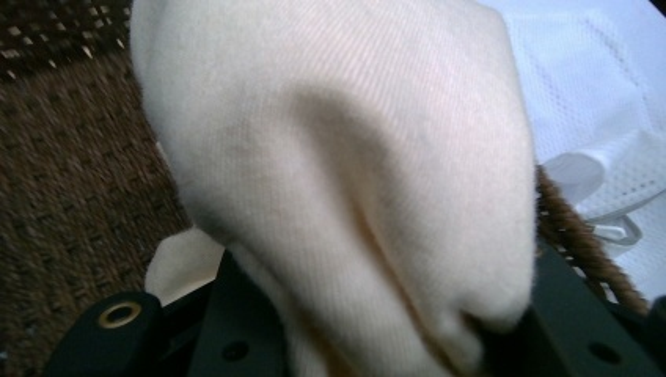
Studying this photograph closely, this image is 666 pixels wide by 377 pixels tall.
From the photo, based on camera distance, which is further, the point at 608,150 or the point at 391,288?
the point at 608,150

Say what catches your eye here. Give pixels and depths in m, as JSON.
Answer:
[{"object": "cloth", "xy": [338, 142], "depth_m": 0.057}]

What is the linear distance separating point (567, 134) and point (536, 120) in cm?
3.7

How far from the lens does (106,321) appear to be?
62 mm

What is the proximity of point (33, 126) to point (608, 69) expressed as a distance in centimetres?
55.9

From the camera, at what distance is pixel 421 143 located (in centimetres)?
5.5

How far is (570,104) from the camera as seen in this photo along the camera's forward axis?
36.5cm

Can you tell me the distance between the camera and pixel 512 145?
0.198ft

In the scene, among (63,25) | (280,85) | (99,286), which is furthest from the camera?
(63,25)

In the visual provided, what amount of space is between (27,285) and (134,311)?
0.177 m

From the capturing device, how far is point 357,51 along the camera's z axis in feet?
0.180

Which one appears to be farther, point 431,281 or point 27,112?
point 27,112

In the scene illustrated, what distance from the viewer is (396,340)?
0.060 metres

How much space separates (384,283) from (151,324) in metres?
0.044

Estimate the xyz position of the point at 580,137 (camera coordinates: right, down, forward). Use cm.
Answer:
(25.5, -5.3, 34.9)

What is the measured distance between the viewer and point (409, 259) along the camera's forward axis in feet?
0.191

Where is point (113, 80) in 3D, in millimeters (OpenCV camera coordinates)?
(-154, -76, 238)

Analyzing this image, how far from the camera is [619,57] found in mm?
416
